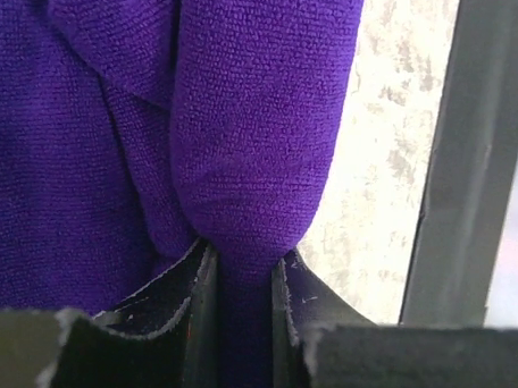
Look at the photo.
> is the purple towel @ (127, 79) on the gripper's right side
nope
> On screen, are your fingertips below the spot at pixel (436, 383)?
Nope.
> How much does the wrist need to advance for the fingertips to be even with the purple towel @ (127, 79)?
It's 1.0 centimeters.
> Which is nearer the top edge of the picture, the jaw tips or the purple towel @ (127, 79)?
The purple towel @ (127, 79) is closer to the top edge than the jaw tips.
